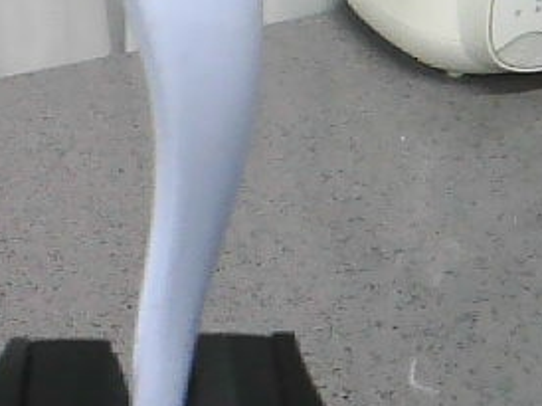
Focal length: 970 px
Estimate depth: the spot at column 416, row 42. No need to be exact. 74 centimeters.
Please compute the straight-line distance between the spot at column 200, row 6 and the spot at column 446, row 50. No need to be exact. 64 centimeters.
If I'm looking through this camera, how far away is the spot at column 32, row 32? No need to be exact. 76 centimeters.
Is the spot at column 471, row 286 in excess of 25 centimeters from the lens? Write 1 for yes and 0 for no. 1
